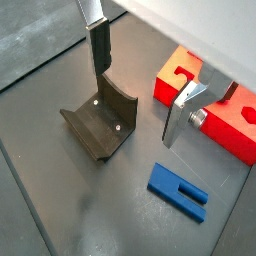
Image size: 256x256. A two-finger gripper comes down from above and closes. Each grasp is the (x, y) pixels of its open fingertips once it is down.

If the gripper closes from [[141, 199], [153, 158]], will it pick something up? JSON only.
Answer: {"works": false, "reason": "slips"}

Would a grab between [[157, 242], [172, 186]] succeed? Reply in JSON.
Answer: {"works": false, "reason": "finger_hits_object"}

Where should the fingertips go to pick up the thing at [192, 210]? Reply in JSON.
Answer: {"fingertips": [[171, 212], [181, 173]]}

